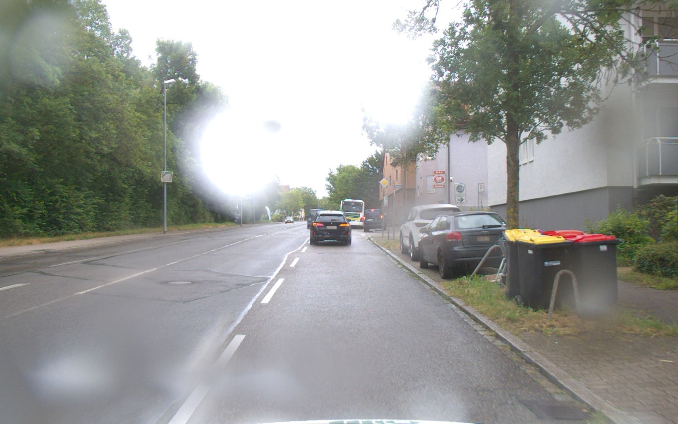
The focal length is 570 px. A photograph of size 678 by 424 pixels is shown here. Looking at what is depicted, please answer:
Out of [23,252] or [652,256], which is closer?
[652,256]

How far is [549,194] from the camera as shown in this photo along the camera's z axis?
68.7 feet

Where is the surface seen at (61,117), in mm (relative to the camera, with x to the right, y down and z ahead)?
(-13793, -4234, 27774)

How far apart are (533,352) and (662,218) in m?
11.0

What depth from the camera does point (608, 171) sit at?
16471mm

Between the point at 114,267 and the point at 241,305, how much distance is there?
6.83 meters

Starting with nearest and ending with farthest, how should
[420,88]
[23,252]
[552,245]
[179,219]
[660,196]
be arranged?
1. [552,245]
2. [660,196]
3. [23,252]
4. [420,88]
5. [179,219]

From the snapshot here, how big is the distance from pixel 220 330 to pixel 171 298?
270 cm

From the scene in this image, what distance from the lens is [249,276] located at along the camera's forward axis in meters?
12.4

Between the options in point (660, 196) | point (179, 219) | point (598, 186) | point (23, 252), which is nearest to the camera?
point (660, 196)

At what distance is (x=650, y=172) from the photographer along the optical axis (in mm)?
15920

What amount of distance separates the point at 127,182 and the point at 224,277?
25761 millimetres

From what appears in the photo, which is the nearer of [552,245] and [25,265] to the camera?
[552,245]

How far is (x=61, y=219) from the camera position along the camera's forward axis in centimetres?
3017

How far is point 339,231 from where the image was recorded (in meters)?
25.0

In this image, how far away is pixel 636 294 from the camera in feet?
30.6

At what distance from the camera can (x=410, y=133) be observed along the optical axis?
23.8 meters

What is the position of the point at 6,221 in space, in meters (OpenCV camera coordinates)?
(-15.77, 0.54, 26.56)

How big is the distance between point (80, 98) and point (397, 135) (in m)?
16.9

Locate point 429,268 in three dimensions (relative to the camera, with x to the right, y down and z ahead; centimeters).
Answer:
(219, 146, 1462)

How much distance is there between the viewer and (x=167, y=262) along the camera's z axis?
15256 mm

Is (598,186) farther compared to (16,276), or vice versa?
(598,186)

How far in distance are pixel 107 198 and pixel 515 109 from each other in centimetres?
3283
